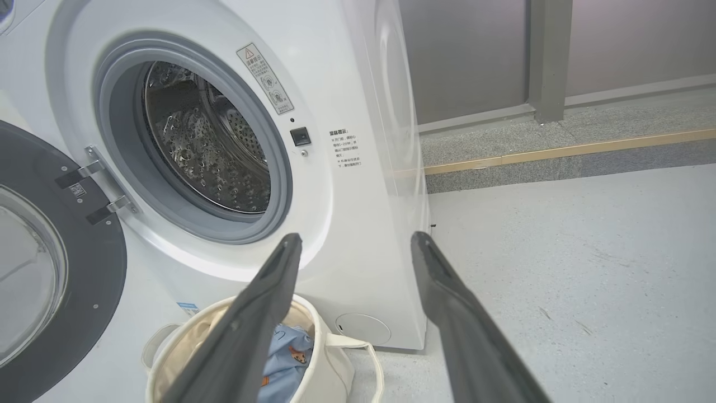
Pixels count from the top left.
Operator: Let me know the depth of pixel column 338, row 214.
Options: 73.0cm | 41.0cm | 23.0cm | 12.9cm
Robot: 41.0cm
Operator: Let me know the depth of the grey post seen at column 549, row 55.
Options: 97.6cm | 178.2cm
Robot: 97.6cm
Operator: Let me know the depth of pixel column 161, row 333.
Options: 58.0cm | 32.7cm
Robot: 58.0cm
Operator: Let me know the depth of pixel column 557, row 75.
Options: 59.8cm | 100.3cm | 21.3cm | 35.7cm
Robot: 100.3cm
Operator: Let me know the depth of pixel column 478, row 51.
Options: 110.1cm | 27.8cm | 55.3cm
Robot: 110.1cm
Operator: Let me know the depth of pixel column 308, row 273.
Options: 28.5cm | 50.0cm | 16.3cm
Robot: 50.0cm
